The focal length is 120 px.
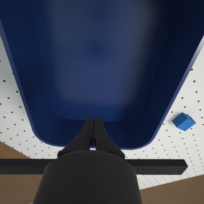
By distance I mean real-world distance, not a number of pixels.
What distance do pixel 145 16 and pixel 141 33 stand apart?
0.073ft

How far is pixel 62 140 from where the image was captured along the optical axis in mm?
246

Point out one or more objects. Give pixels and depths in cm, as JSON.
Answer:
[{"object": "bin", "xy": [100, 63], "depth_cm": 22.1}, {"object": "block", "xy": [183, 122], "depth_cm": 27.9}]

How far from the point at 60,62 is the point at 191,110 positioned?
305mm

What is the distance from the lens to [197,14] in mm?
139

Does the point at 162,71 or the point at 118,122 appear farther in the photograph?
the point at 118,122

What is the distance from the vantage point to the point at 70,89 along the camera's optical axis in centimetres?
25.0

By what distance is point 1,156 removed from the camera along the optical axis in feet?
4.783

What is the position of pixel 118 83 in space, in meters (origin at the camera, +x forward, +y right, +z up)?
(0.243, 0.033, 0.038)

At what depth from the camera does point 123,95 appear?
0.260 metres

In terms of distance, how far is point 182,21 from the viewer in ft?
0.544

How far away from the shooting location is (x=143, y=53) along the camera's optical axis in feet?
0.694

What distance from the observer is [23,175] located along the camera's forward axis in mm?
1732

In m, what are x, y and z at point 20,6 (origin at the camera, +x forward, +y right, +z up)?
(0.150, -0.099, 0.116)

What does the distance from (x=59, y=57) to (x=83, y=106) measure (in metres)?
0.111

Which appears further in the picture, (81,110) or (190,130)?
(190,130)

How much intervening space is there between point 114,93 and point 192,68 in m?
0.154

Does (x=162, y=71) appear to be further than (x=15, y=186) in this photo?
No
